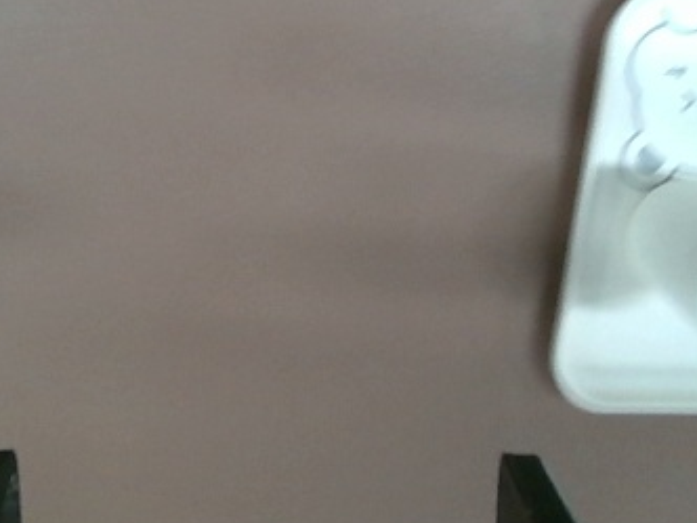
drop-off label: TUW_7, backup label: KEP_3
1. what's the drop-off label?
the drop-off label is TUW_7.
2. Range to the surface at (670, 160) (inches)? Tell me briefly.
Close to 16.2 in.
3. Which sits further from the lens, the surface at (143, 509) or the surface at (540, 507)? Answer in a sentence.
The surface at (143, 509), it's more distant.
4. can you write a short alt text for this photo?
a white molded dish with a cartoon face sits partly in view on a plain brownish surface.
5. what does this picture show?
a blurry view of a plain brownish-grey surface with part of a white tray-like item with a raised cartoon face design at the right, and two dark gripper tips at the bottom edge.
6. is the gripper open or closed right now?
it's open
7. The tray at (681, 383) — depth (inches)? Tell me briefly.
Estimated at 17.8 in.
